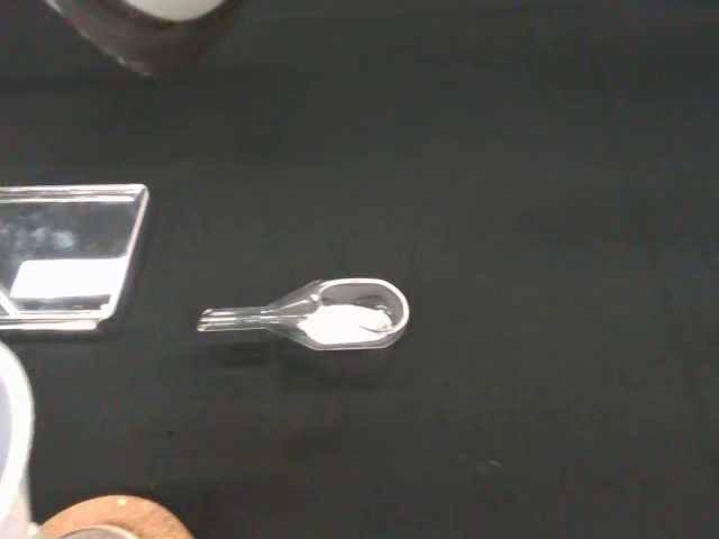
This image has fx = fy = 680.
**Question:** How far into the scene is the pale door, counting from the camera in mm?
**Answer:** Not in this picture.

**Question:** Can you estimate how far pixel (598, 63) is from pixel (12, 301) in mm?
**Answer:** Around 402 millimetres.

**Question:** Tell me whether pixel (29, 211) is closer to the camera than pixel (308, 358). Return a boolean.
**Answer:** False

